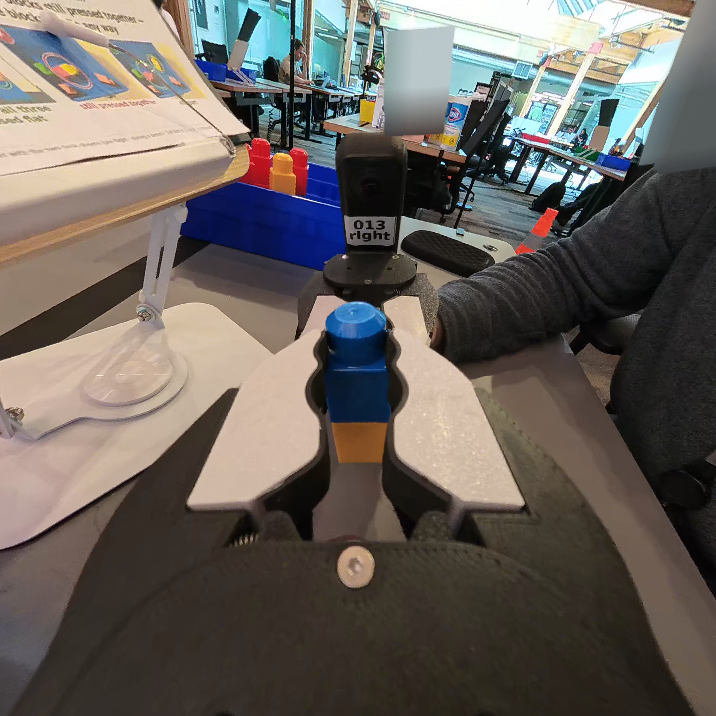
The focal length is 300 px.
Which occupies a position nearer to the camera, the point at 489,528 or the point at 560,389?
the point at 489,528

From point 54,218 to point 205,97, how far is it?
18.6 centimetres

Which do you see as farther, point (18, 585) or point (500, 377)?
point (500, 377)

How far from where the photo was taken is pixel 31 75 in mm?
139

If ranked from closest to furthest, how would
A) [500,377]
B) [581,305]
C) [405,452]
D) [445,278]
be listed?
[405,452], [500,377], [581,305], [445,278]

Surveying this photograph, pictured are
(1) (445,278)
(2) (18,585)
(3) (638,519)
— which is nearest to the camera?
(2) (18,585)

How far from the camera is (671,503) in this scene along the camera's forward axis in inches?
11.01

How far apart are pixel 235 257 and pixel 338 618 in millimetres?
492

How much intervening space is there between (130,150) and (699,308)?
445 mm

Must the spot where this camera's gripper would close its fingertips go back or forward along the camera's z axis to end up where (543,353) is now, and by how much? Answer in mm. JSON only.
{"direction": "forward", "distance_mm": 276}

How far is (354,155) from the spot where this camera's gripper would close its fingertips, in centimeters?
12.0

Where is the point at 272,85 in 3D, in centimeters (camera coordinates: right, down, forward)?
(-97.8, -311.3, 343.3)

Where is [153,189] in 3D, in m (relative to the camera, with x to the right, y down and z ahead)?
(-0.114, -0.094, 0.167)

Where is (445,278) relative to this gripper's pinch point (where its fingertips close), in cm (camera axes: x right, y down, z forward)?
(15.8, -13.4, 39.9)

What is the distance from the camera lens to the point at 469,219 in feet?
11.593

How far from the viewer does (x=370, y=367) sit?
13.5 cm

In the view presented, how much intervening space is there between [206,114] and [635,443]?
0.503 metres

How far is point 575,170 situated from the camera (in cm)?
391.3

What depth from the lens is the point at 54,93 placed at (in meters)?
0.143

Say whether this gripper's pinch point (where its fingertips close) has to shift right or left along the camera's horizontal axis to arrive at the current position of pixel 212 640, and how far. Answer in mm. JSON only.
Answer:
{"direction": "left", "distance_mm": 20}

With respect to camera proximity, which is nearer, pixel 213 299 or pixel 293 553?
pixel 293 553

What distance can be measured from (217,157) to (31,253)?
0.123 meters

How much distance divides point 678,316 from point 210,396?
0.448 metres

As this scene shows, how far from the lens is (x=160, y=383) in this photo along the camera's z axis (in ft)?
0.842

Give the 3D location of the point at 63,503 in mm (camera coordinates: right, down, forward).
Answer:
(-185, 91, 188)

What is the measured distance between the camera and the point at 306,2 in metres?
4.825

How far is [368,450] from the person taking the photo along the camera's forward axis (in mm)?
175
